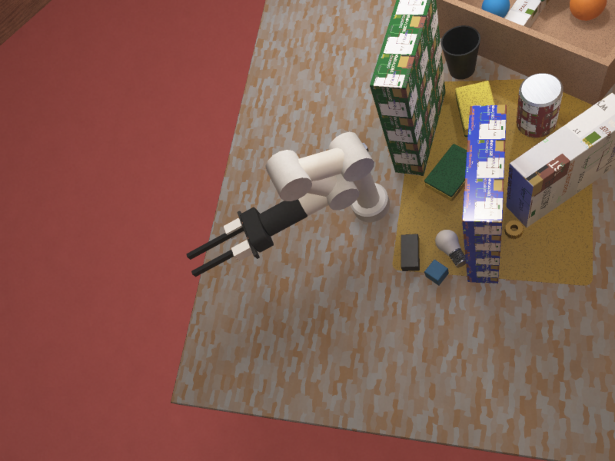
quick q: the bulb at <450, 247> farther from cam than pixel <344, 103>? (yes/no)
No.
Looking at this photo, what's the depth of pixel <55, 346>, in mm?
Approx. 1947 millimeters.
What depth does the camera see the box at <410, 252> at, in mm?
Approx. 1035 millimeters.
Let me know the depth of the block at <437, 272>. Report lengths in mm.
Approx. 997 millimeters.
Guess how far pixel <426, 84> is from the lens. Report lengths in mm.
Approx. 993 millimeters.
